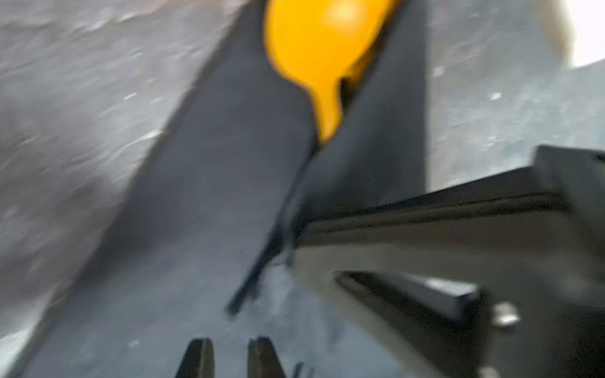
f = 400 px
Checking: how far is the spoon bowl located at 332,9 from my camera right now? No need to be exact.
Answer: 0.12 m
Find out if the napkin located at 194,212 is farther than 0.2 m from the camera
Answer: No
depth from camera for the spot at 152,77
No need to be exact.
Answer: 0.10 m
Which would the camera see as farther away: the spot at 283,169 or the spot at 343,0?
Answer: The spot at 283,169
From the camera, how far is the spot at 132,374? No need to be exact.
Answer: 0.13 m
